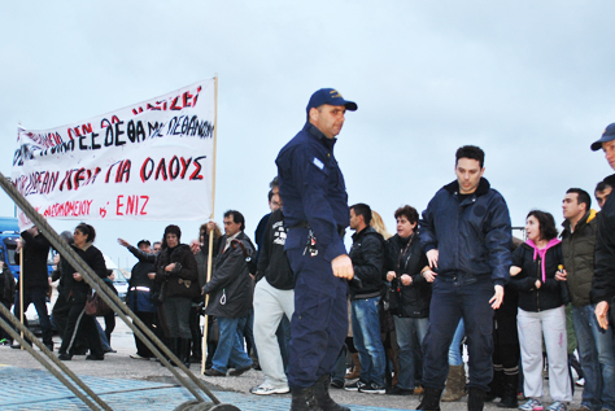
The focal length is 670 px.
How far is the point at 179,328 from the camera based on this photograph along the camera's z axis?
337 inches

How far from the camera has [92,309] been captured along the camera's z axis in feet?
28.9

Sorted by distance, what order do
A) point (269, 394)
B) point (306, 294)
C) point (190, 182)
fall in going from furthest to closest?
point (190, 182) → point (269, 394) → point (306, 294)

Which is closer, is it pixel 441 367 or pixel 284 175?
pixel 284 175

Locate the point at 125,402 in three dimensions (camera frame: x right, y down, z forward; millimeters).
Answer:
(-1171, 1266, 4186)

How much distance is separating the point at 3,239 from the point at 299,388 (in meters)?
19.3

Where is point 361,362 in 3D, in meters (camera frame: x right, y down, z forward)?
(0.57, 1.66, 7.07)

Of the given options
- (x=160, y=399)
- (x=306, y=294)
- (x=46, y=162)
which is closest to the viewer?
(x=306, y=294)

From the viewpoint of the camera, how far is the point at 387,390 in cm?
687

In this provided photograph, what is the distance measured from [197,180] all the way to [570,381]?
452 centimetres

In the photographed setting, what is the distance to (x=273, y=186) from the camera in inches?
250

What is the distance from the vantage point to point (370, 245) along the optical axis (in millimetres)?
6744

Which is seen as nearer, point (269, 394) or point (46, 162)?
point (269, 394)

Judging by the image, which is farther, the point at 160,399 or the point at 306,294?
the point at 160,399

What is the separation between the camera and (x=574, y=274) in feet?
18.8

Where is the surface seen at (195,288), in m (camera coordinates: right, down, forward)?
(-1.45, 1.07, 8.60)

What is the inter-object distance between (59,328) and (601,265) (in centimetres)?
772

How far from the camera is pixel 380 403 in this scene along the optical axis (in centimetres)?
593

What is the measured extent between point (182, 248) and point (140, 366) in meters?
1.59

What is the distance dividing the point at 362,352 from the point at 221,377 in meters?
1.68

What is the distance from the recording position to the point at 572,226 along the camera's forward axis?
19.5ft

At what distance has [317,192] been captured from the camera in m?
3.61

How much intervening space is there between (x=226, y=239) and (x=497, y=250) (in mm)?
3808
